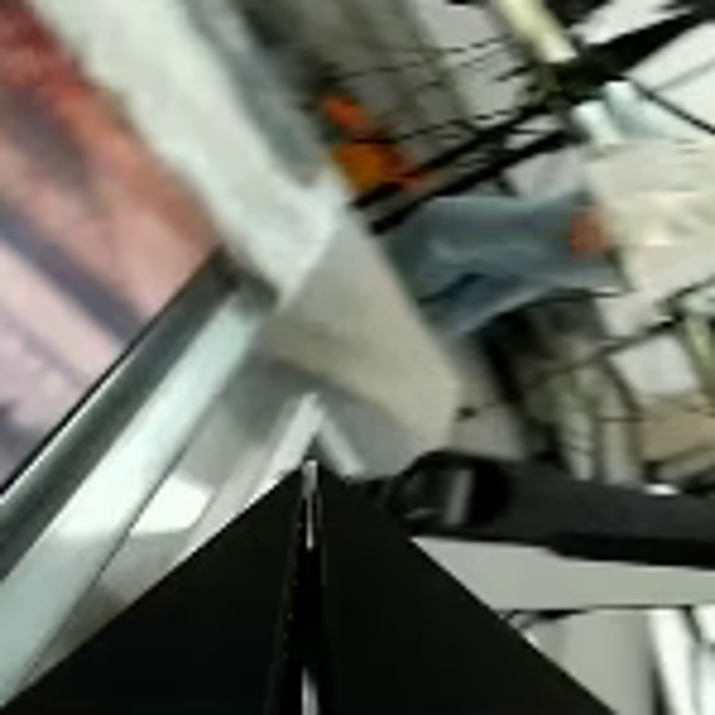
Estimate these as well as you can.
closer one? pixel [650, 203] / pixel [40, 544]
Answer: Pixel [40, 544], by the look of it.
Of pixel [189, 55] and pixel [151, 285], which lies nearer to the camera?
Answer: The nearer one is pixel [151, 285].
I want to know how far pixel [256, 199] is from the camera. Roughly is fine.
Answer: Close to 97 cm.
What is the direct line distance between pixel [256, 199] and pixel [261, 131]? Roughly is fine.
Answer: Close to 10 cm.
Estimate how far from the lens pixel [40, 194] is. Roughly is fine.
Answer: The depth is 70 cm.
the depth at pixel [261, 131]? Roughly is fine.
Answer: About 104 cm from the camera.
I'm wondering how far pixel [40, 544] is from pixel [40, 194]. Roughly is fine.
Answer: roughly 23 cm
